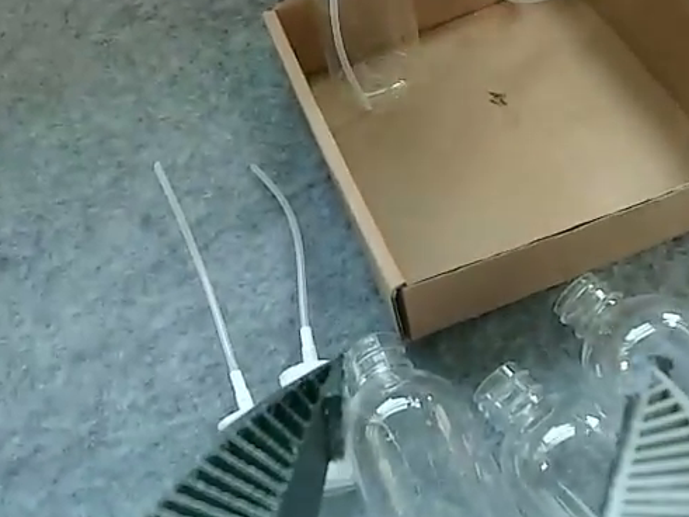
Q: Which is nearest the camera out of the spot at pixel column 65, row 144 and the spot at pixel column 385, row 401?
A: The spot at pixel column 385, row 401 is closer to the camera.
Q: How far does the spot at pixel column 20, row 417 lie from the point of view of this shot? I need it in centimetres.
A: Looks like 23.7 centimeters.
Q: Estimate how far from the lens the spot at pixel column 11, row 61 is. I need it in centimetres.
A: I'd say 34.5 centimeters.
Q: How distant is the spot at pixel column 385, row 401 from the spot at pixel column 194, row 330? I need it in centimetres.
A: It's about 8.0 centimeters.
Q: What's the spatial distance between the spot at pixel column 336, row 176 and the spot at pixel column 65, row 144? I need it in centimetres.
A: About 15.9 centimeters apart.
